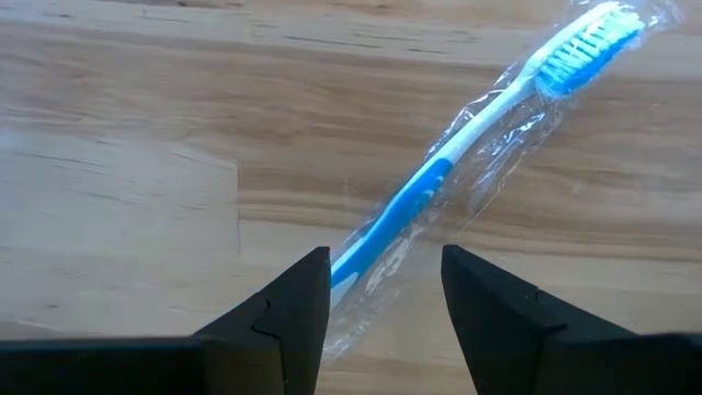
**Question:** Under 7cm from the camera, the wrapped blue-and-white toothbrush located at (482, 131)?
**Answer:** no

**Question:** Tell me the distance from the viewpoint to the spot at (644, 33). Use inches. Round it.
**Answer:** 4in, roughly.

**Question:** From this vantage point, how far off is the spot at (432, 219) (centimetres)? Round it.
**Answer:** 12cm, roughly.

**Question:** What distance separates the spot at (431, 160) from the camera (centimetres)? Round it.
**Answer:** 12cm, roughly.

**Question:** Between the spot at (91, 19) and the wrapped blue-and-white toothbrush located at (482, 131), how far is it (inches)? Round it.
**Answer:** approx 5in

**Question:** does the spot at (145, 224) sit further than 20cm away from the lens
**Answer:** no

